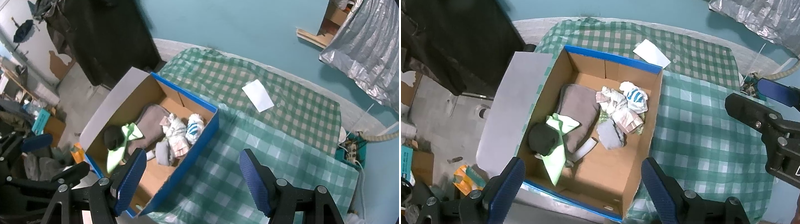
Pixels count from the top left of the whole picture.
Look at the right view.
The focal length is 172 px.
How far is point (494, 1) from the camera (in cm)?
77.3
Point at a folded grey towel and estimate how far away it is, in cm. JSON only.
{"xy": [579, 109], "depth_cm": 39.4}
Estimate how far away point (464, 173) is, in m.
0.959
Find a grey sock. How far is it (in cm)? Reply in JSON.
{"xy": [610, 134], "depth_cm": 36.5}
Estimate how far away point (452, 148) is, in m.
1.256
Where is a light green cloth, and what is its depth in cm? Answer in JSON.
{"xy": [559, 144], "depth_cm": 34.2}
